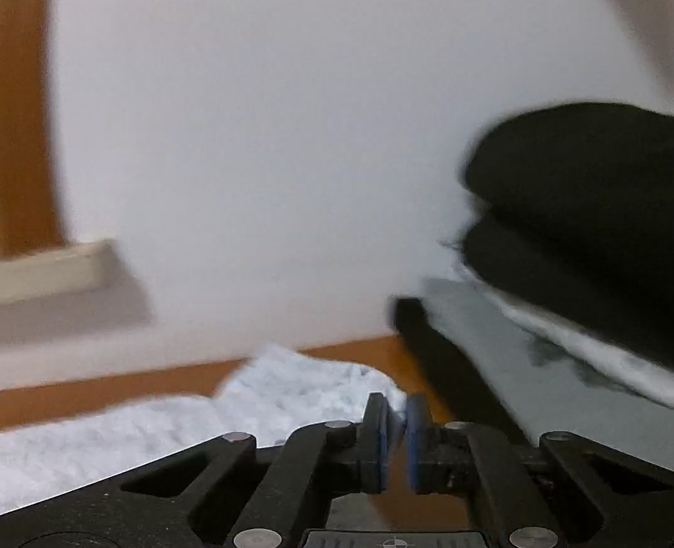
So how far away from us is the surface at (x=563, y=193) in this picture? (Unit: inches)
Around 9.6 inches.
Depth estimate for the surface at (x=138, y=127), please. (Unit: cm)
Around 31.5 centimetres.
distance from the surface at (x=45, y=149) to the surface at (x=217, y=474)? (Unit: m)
Around 0.322 metres.
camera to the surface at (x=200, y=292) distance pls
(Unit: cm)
Around 36.3 centimetres.
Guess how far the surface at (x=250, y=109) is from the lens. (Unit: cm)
Around 33.0 centimetres.
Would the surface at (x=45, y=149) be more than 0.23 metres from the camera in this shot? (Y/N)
Y.
